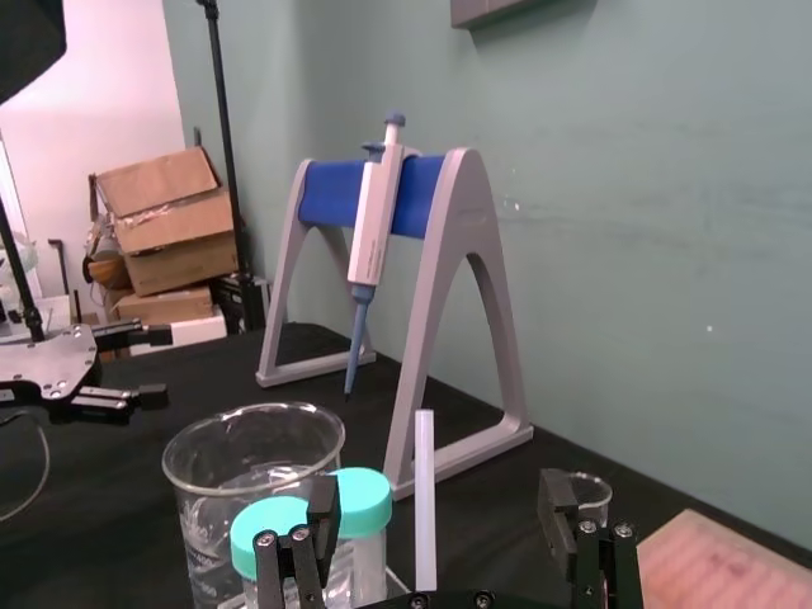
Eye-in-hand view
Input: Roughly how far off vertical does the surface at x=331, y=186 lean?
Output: 15 degrees
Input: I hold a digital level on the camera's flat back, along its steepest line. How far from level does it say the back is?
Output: 75 degrees
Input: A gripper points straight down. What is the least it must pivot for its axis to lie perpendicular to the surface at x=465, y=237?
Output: 89 degrees
